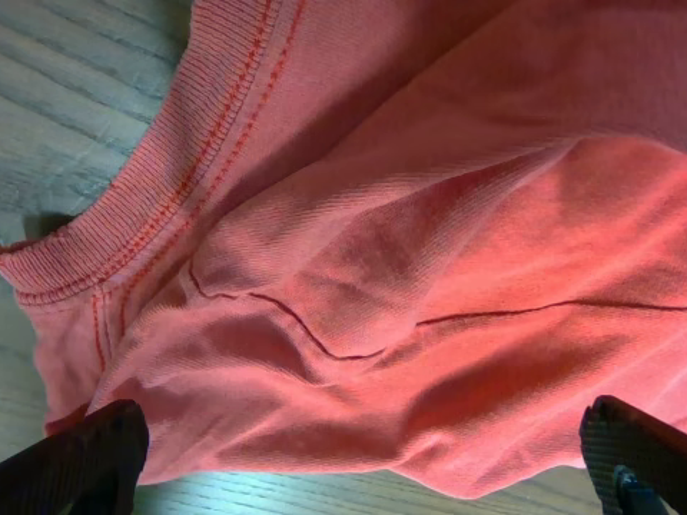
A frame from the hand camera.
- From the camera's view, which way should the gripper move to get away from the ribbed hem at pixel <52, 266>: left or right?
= right
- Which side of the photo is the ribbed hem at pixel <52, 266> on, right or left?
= left
